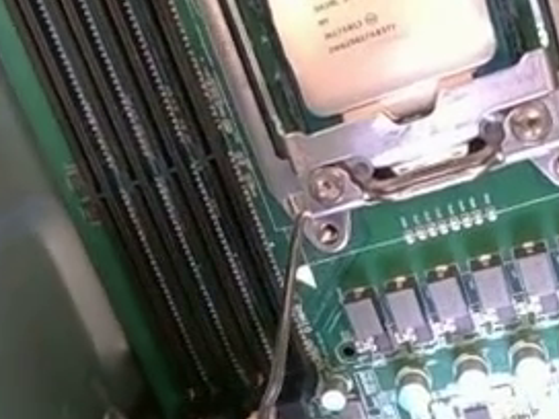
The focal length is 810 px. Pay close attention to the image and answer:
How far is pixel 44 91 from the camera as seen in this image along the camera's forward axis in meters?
0.199

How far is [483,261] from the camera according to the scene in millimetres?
192

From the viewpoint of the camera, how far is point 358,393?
213mm

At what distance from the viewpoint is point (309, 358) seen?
0.693 feet

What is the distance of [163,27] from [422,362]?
10.4cm

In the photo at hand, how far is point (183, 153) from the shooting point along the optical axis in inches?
7.85

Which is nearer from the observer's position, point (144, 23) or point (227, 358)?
point (144, 23)

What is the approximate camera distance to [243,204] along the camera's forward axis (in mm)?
201

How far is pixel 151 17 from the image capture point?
186 millimetres

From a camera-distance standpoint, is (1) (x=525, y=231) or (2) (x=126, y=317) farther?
(2) (x=126, y=317)

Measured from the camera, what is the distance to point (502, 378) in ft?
0.666

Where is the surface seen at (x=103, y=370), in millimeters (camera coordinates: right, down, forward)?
(-48, 44, 216)

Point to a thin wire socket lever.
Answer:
[278,358]

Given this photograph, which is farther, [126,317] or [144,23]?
[126,317]

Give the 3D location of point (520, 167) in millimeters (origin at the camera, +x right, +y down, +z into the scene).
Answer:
(55, -9, 187)

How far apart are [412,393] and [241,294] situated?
0.050m

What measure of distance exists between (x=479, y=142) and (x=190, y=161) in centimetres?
6.9

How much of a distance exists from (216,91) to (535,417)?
115 mm
